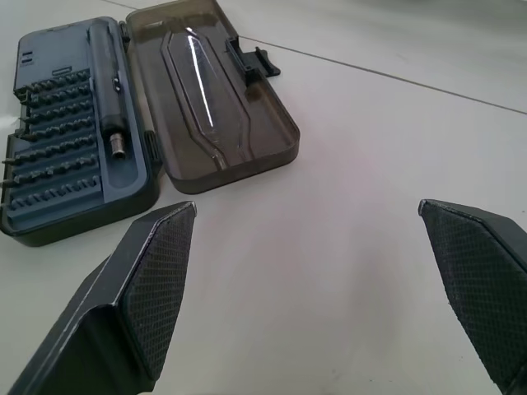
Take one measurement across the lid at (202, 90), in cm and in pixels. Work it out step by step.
Physical size ≈ 9.7 cm
Opposite edges: (149, 108), (274, 67)
Size in pixels = √((274 - 149)² + (108 - 67)²) = 132 px
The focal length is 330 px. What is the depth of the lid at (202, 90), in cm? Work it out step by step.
Distance = focal length × physical size / size in pixels = 330 × 9.7 / 132 = 24.2 cm
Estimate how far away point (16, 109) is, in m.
0.246
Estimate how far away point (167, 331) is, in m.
0.074
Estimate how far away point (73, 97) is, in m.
0.223
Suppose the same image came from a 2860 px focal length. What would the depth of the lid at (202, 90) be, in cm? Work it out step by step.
Distance = focal length × physical size / size in pixels = 2860 × 9.7 / 132 = 210.2 cm
